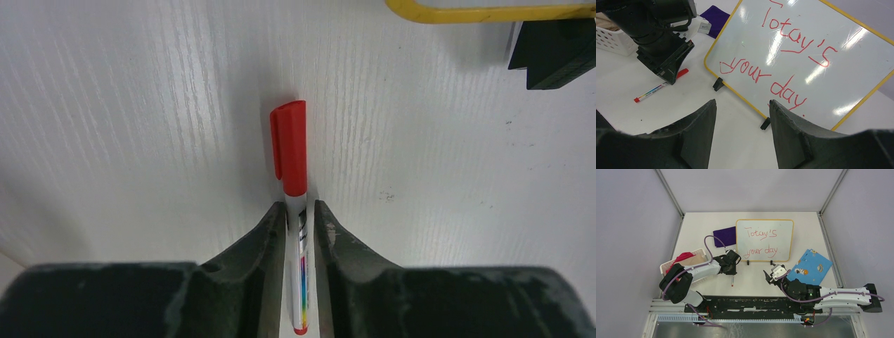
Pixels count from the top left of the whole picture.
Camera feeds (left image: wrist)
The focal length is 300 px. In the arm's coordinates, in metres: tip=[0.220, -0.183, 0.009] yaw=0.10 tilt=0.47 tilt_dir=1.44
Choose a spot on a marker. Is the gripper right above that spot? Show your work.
Marker: pixel (289, 147)
Going straight down, the gripper lands at: (299, 208)
Error right in the image ≈ -0.004 m
Error up in the image ≈ 0.034 m
Image right, in the arm's axes = (cos(yaw), sin(yaw)) = (cos(0.10), sin(0.10)) = (0.995, 0.100)
Image up, in the arm's axes = (-sin(yaw), cos(yaw)) = (-0.100, 0.995)
Move = error right · image right + error up · image up = -0.004 · (0.995, 0.100) + 0.034 · (-0.100, 0.995) = (-0.007, 0.033) m
Target = tip + move = (0.220, -0.183) + (-0.007, 0.033) = (0.213, -0.150) m
Length of the move = √((-0.007)² + 0.033²) = 0.034 m
Lined up (within 0.02 m)? 0.034 ≥ 0.02, so no
